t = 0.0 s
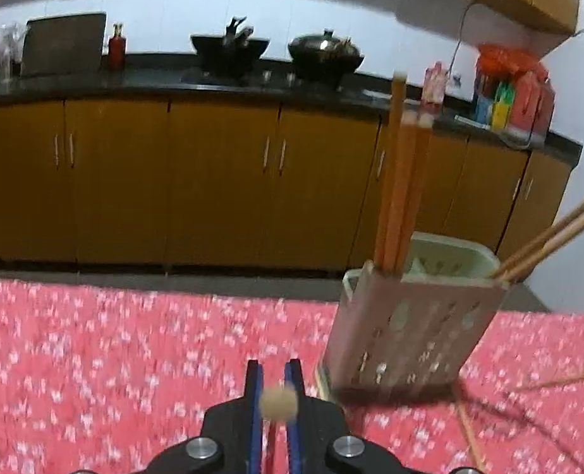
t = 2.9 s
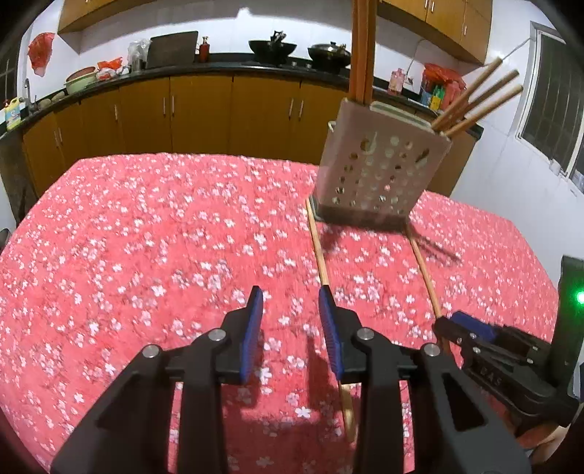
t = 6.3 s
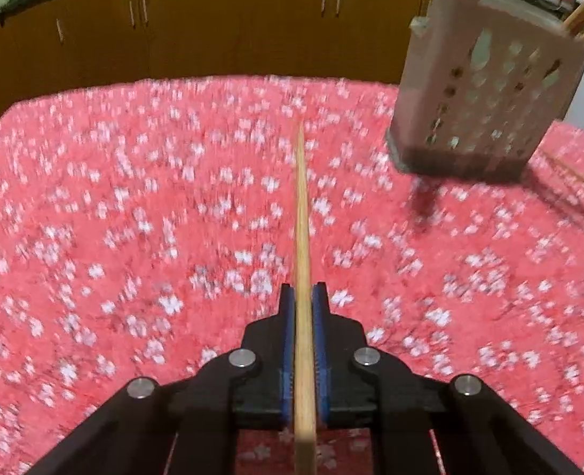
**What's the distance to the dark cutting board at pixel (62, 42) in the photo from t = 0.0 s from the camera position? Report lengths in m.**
Maybe 1.44 m.

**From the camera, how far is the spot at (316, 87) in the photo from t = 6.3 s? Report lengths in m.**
0.32 m.

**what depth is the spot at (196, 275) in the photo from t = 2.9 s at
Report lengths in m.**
I'd estimate 0.19 m.

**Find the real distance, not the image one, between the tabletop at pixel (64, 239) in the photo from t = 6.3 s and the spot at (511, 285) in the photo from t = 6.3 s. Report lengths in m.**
About 0.30 m apart.

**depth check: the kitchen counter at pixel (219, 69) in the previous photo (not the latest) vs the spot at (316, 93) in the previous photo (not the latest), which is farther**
The spot at (316, 93) in the previous photo (not the latest) is the farther one.

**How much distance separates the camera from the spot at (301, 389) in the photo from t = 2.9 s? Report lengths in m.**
Somewhere near 0.13 m.

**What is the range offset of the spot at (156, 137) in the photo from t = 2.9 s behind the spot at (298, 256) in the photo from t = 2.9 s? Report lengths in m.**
0.93 m.

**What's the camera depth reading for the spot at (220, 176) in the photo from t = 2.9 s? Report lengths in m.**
Approximately 0.31 m.

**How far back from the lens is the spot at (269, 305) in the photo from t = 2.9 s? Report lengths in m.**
Maybe 0.18 m.

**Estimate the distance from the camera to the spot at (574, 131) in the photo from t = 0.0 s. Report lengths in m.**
1.65 m.

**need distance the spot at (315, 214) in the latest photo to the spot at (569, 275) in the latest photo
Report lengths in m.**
Around 0.20 m, point to point.

